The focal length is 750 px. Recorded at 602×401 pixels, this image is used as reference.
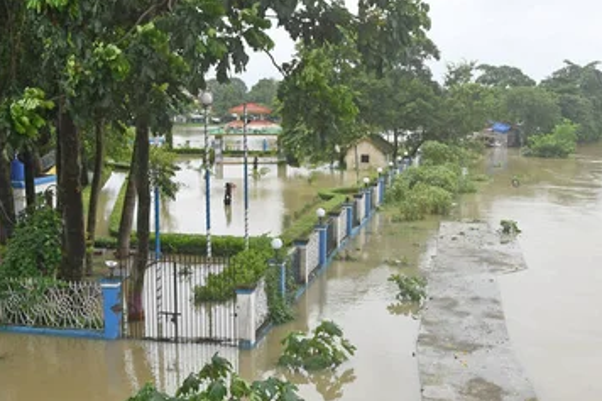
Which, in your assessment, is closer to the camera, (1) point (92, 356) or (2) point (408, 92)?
(1) point (92, 356)

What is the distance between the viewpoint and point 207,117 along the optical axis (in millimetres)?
13470

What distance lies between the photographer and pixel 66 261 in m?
12.3

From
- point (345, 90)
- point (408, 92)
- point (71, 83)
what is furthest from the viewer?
point (408, 92)

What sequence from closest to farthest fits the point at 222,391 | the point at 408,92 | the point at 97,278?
1. the point at 222,391
2. the point at 97,278
3. the point at 408,92

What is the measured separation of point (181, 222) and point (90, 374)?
532 inches

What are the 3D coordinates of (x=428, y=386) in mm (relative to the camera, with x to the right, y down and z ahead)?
(1619, 2360, 9407)

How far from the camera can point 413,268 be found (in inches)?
649

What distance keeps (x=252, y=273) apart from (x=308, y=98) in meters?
2.91

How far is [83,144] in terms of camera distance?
19.5 m

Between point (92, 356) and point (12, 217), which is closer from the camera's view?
point (92, 356)

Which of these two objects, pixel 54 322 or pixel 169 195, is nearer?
pixel 54 322

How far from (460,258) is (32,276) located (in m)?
9.55

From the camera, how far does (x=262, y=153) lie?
4634 cm

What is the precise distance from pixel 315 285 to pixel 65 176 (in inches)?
214

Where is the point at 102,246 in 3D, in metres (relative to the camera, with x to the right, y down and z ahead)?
(-4.55, 1.06, 17.78)

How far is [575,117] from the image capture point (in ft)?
213

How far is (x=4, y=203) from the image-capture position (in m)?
14.0

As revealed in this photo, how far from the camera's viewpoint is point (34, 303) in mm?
11685

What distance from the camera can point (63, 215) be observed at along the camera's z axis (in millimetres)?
12374

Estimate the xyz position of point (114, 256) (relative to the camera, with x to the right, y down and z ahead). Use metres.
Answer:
(-4.02, 1.21, 16.70)

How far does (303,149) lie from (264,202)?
21.9 feet

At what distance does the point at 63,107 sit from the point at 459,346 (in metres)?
6.36
